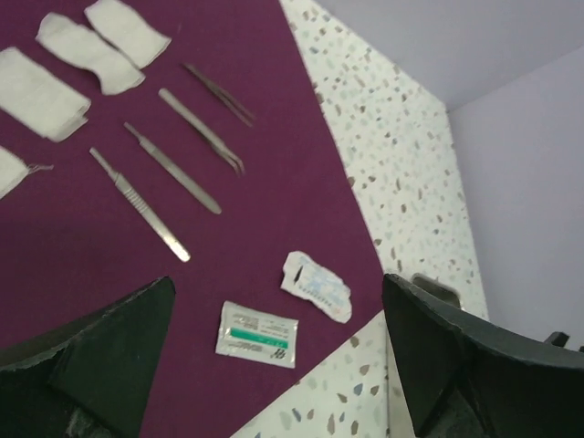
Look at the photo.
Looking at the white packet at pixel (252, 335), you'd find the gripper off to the right in this shot.
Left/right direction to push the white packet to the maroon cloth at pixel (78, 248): left.
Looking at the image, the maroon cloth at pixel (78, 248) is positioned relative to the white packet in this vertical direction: up.
